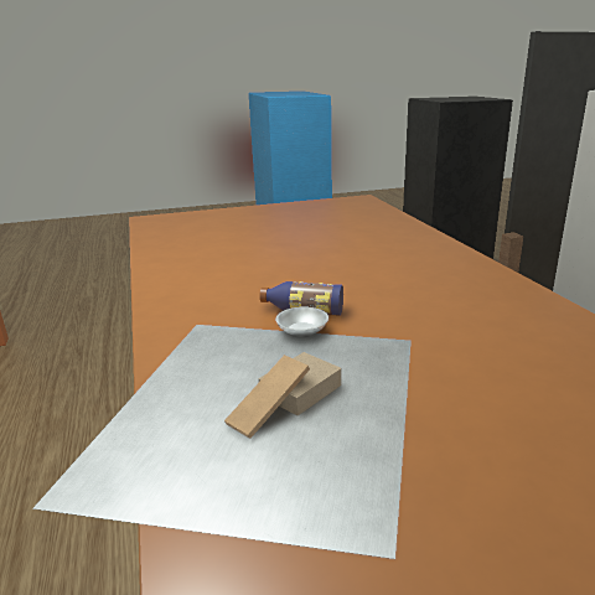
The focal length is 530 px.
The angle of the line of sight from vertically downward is 66°.
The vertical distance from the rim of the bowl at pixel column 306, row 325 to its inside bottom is 0.9 in.
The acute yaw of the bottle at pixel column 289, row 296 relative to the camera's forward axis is 75°.
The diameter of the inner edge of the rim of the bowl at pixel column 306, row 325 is 3.5 in.
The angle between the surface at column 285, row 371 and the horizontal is 22°.
